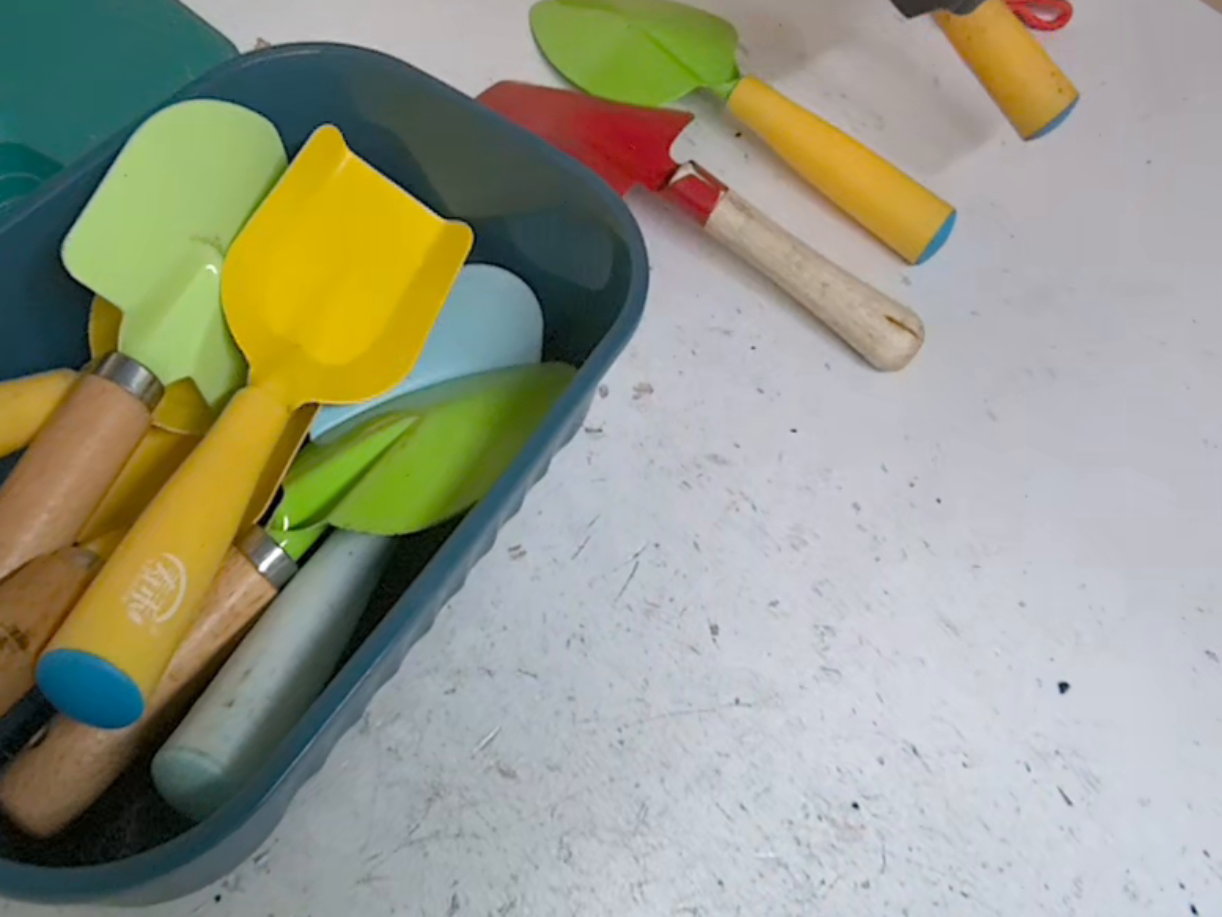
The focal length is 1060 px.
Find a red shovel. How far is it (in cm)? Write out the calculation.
Pixel: (620, 139)
Opposite edges: (557, 90), (922, 336)
Size in the image = √((922 − 557)² + (336 − 90)²) = 440 px
Actual size ≈ 17.3 cm
Distance = focal length × actual size ÷ size in the image = 1060 × 17.3 ÷ 440 = 41.7 cm
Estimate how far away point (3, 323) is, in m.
0.306
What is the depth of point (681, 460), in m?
0.365
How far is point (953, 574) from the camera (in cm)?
35.2
